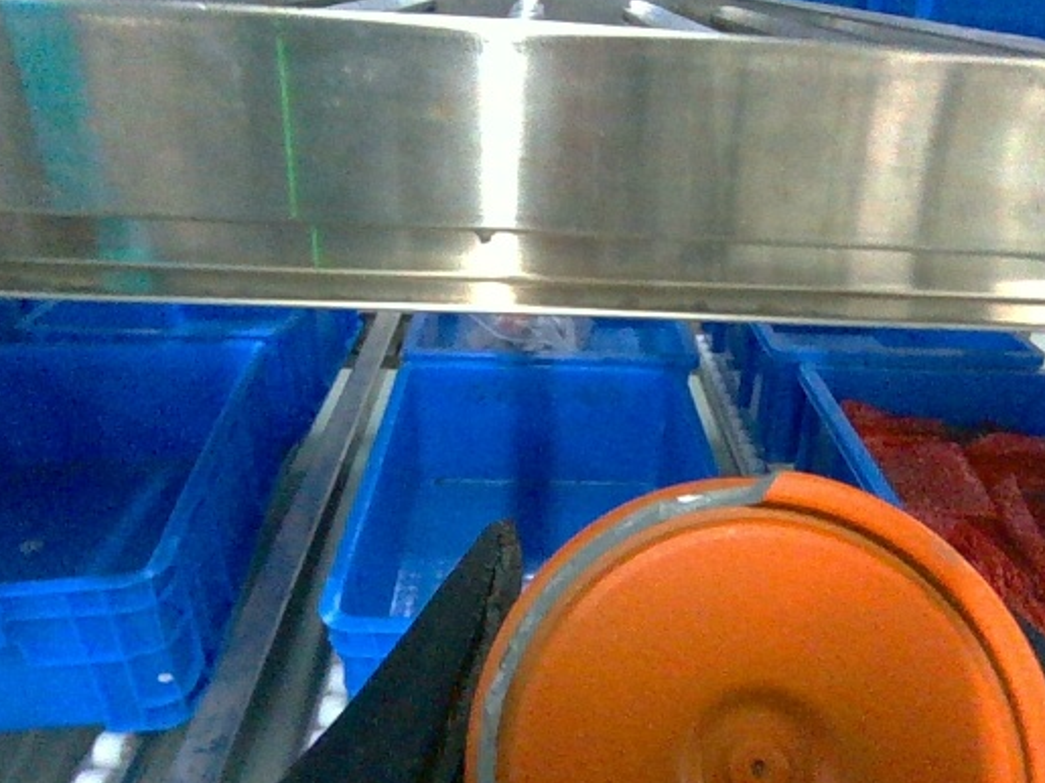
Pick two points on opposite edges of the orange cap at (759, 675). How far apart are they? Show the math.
Physical span ≈ 4.4 cm
Opposite edges: (479, 675), (1043, 675)
Span in the image = 1043 − 479 = 564 px
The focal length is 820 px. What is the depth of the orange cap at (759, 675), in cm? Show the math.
Distance from the camera = focal length × physical span / span in the image = 820 × 4.4 / 564 = 6.4 cm
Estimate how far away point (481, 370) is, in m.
0.93
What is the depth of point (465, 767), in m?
0.07
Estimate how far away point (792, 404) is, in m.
1.01
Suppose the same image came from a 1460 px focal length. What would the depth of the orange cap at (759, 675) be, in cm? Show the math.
Distance from the camera = focal length × physical span / span in the image = 1460 × 4.4 / 564 = 11.4 cm
